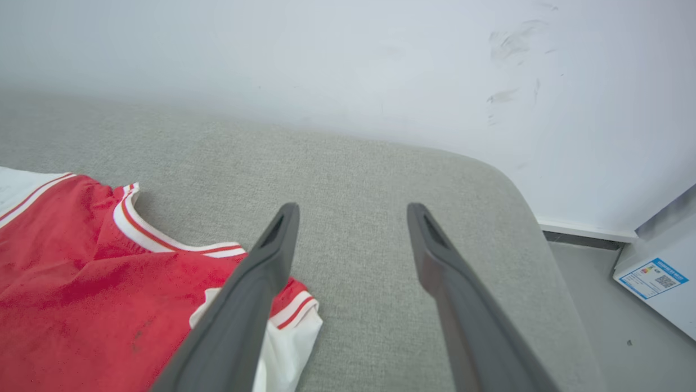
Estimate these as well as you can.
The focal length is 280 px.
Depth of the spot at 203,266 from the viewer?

~20.8 cm

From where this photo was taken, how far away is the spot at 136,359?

~15.8 cm

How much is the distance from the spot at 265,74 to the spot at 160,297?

~42.9 cm

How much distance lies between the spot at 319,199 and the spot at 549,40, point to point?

~44.7 cm

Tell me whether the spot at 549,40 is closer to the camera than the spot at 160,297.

No

